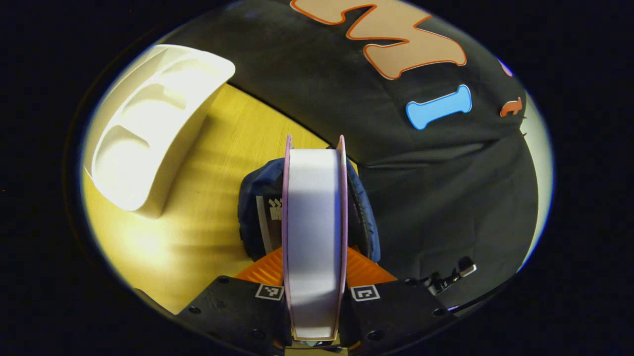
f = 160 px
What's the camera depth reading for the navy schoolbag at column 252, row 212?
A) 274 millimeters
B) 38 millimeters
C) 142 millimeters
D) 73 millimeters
A
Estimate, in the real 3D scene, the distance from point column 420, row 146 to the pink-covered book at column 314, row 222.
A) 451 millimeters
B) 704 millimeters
B
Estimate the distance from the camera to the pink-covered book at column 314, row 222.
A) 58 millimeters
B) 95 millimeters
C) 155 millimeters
B
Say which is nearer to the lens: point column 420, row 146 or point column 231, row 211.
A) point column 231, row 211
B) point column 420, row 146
A
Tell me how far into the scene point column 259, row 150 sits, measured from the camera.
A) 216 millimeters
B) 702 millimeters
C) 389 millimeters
C
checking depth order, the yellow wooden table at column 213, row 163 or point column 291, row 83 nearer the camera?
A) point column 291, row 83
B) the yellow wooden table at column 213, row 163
B
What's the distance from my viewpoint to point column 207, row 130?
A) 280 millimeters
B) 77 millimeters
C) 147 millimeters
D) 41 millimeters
A
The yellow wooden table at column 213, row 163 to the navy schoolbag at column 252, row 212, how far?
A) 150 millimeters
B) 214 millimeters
A
